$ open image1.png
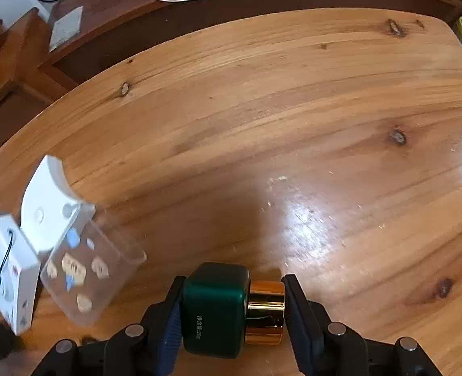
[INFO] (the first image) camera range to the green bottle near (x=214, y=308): 8.9cm
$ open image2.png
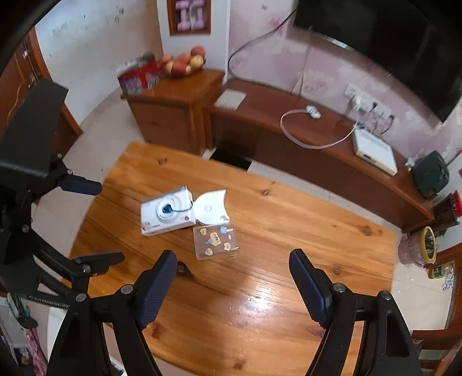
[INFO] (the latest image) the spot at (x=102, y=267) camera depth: 11.6cm
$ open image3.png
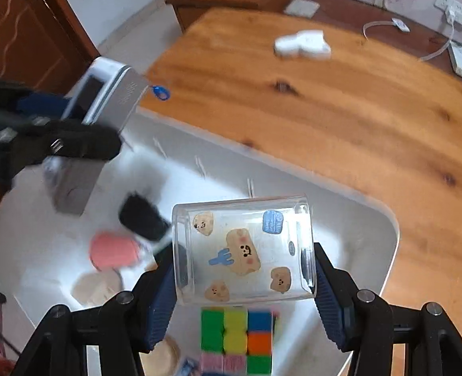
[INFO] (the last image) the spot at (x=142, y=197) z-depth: 25.0cm
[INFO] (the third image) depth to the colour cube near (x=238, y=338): 15.6cm
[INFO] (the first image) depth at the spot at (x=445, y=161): 13.1cm
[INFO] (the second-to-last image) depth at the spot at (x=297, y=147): 83.6cm
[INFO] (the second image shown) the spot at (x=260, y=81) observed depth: 92.8cm
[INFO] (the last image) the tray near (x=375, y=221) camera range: 15.8cm
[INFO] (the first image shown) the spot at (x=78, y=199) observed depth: 13.0cm
